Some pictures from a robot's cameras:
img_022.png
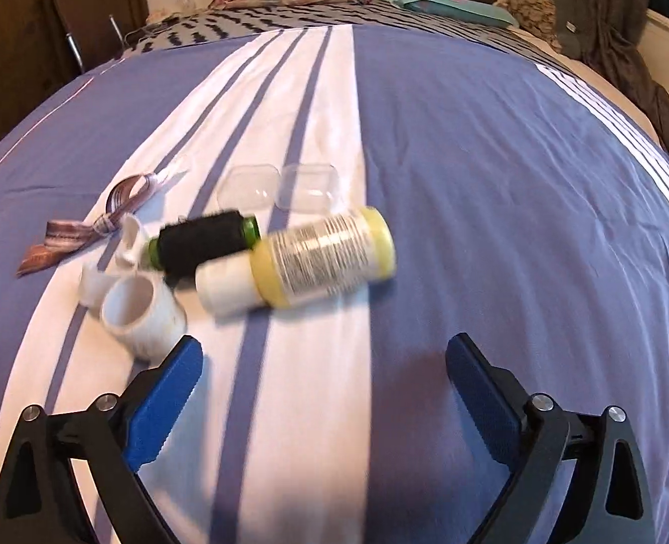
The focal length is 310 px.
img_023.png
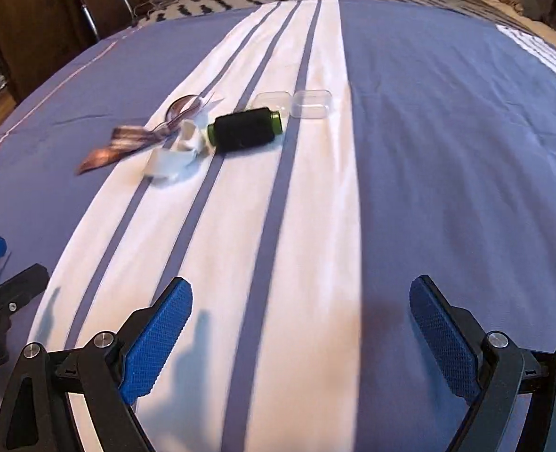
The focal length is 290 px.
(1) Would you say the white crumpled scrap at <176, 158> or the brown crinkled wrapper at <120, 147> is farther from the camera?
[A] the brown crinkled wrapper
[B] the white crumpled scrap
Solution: A
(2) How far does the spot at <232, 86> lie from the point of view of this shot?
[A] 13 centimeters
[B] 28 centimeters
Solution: B
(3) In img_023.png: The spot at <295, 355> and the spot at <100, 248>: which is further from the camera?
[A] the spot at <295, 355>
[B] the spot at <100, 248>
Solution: B
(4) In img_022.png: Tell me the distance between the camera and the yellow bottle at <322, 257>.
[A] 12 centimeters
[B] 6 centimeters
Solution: A
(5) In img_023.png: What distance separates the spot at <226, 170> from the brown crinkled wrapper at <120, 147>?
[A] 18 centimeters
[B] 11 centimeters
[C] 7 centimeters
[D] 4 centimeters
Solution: B
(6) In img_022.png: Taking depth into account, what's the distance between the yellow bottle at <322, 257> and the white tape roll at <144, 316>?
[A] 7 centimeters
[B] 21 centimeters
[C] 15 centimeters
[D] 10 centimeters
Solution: A
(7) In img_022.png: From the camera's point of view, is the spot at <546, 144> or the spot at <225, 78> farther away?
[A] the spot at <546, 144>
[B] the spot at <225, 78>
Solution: B
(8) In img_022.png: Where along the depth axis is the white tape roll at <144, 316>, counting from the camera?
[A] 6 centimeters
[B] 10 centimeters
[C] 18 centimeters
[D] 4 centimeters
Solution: B
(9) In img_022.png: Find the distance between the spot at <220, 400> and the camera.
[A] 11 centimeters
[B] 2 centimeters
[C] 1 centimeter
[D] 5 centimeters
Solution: A
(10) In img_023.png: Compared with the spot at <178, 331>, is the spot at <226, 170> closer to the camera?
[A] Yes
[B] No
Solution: B
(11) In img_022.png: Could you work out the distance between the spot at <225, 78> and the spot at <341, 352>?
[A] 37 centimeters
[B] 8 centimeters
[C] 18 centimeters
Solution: A
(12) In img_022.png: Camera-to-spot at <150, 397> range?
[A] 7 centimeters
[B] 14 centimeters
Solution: A
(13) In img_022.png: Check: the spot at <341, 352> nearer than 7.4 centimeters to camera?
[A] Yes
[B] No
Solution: B
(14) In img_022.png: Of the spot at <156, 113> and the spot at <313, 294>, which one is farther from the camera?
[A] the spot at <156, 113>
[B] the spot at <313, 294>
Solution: A
